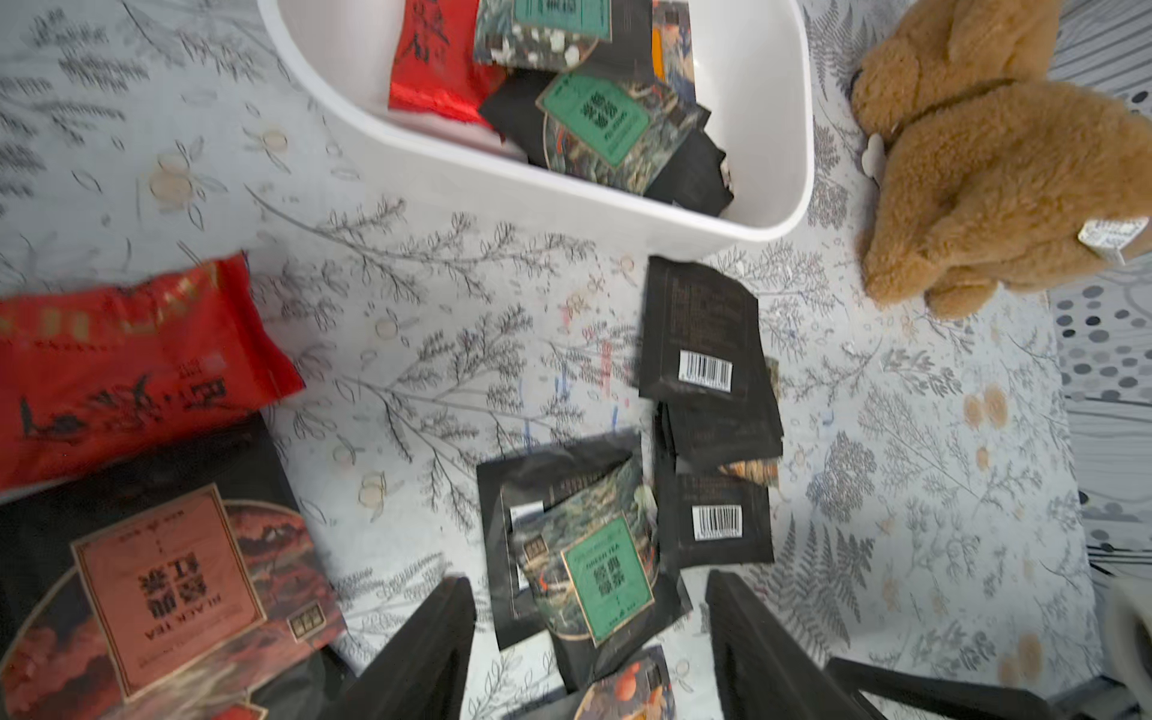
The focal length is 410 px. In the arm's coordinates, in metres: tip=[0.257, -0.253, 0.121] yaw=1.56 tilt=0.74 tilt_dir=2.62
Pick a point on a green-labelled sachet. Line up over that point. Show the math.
Green-labelled sachet: at (608, 579)
Where the gripper would land: (490, 511)
Gap right in the image ≈ 0.059 m
Gap up in the image ≈ -0.034 m
Image right, in the arm's axes = (cos(yaw), sin(yaw)) = (cos(1.56), sin(1.56)) = (0.011, 1.000)
Image up, in the arm's axes = (-sin(yaw), cos(yaw)) = (-1.000, 0.011)
Move = gap right × image right + gap up × image up = 0.059 × (0.011, 1.000) + (-0.034) × (-1.000, 0.011) = (0.035, 0.059) m
New position = tip + move = (0.257, -0.253) + (0.035, 0.059) = (0.292, -0.194) m
Length of the move = √(0.035² + 0.059²) = 0.069 m
Lined up already (within 0.02 m)? 0.069 ≥ 0.02, so no
